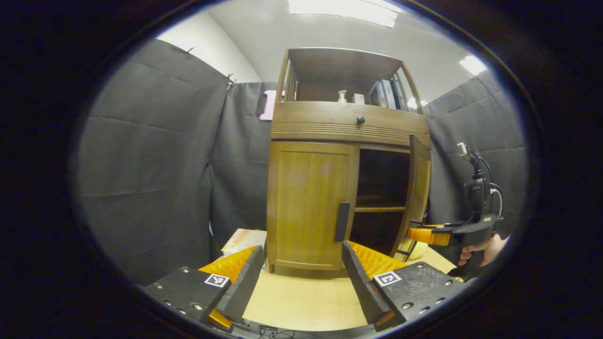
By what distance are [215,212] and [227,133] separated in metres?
0.718

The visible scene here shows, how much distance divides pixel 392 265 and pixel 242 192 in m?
1.108

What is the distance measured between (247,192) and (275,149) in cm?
69.7

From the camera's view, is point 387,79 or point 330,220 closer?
point 330,220

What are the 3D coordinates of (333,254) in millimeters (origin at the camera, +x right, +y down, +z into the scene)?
(126, 371, 493)

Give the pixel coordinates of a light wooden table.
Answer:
[301,301]

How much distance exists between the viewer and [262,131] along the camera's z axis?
1137mm

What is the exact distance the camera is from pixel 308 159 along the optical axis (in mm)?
494

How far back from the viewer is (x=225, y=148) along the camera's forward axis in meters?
1.067

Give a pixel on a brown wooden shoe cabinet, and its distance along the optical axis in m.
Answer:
[348,127], 0.481 m

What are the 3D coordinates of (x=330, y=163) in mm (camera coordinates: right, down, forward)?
(96, -27, 487)

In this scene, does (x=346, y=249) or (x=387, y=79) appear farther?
(x=387, y=79)

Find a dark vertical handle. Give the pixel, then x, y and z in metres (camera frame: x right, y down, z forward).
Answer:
(341, 221), at (0.130, 0.186, 0.448)

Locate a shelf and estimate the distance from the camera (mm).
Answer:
(379,208), 477 mm

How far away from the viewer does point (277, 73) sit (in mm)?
2305

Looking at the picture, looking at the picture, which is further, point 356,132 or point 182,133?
point 182,133

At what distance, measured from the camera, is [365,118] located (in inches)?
18.64

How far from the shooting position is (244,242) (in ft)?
2.094

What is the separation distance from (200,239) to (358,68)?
167.3 cm

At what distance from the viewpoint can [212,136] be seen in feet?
3.326

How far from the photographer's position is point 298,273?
58.2cm
